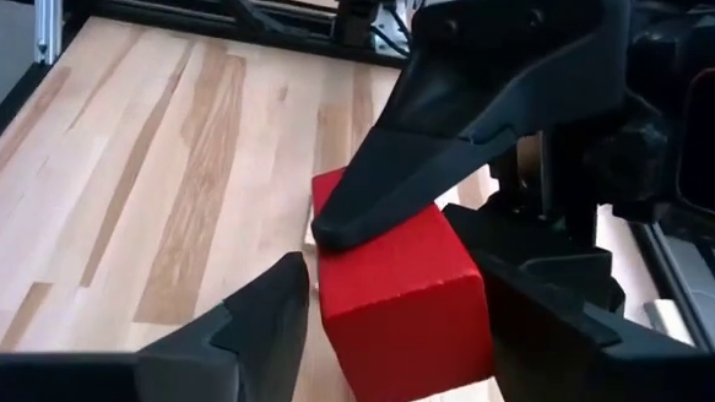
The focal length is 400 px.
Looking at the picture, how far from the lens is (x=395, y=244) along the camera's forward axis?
85mm

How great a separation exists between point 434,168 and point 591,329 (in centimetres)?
4.4

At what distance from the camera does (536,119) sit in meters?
0.100

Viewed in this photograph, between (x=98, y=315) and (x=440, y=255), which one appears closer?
(x=440, y=255)

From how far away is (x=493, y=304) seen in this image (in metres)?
0.092

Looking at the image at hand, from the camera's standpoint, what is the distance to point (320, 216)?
0.295ft

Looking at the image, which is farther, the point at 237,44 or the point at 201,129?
the point at 237,44

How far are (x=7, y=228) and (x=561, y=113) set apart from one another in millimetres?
446

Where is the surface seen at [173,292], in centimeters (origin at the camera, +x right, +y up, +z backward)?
(-16.2, -8.0, -34.8)

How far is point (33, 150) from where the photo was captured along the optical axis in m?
0.403

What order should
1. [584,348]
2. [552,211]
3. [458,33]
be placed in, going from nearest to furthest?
1. [584,348]
2. [458,33]
3. [552,211]

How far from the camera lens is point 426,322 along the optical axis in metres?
0.077

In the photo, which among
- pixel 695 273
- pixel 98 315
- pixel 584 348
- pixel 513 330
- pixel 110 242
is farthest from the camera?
pixel 695 273

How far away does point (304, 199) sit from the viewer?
0.429 metres

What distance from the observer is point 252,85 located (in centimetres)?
51.7

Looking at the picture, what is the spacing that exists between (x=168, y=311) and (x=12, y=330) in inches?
4.48

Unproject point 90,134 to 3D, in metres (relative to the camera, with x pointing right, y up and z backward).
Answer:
(-0.289, 0.072, -0.427)

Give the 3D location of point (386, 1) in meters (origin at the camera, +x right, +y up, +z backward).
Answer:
(0.041, 0.274, -0.548)

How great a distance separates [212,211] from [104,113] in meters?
0.182

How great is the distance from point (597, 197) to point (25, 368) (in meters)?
0.149

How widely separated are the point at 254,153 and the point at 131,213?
0.458 feet

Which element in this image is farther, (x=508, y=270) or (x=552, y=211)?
(x=552, y=211)

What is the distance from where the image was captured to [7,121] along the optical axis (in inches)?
16.37
